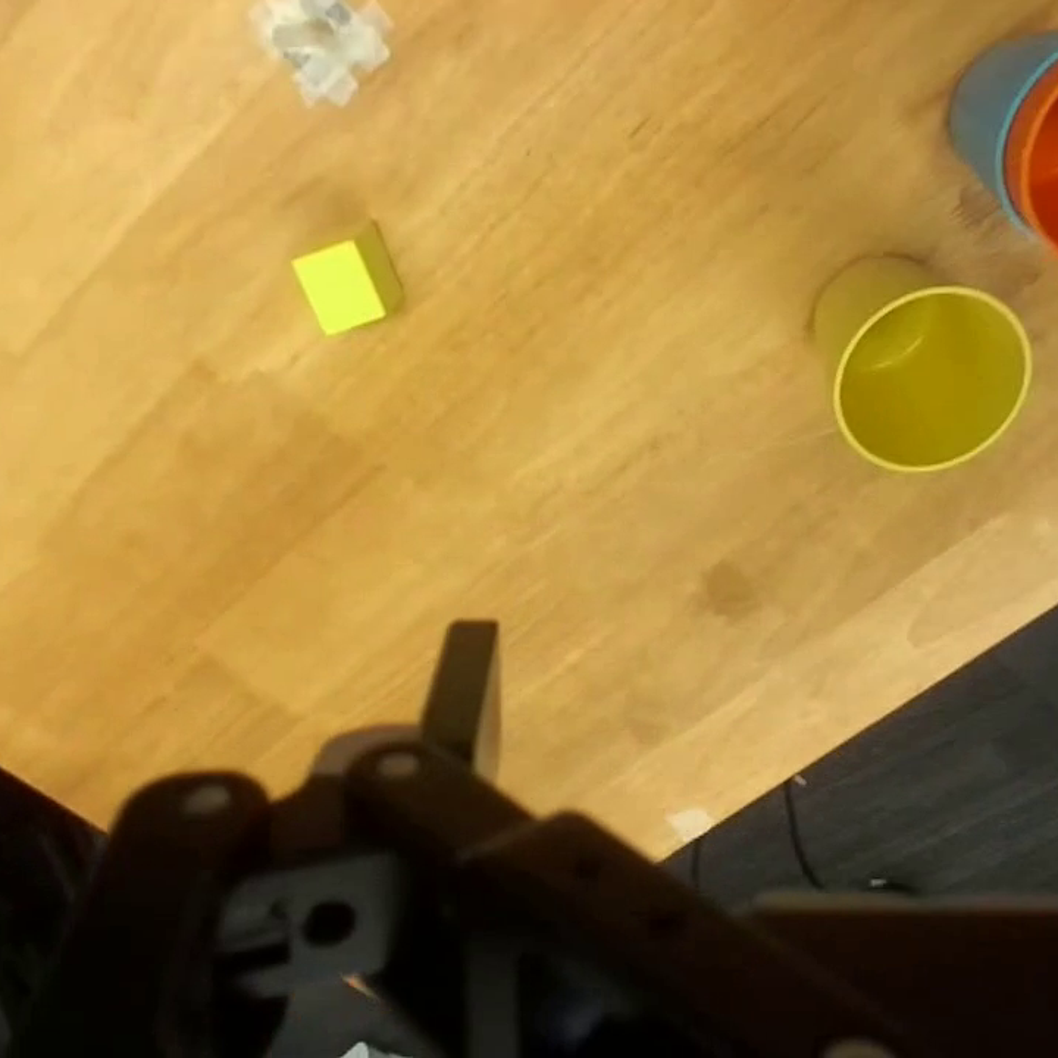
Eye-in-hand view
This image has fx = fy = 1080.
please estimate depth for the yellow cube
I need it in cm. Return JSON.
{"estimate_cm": 44.7}
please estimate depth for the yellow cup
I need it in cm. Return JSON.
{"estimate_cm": 49.1}
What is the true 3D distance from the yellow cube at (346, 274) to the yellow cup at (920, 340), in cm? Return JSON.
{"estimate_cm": 25.7}
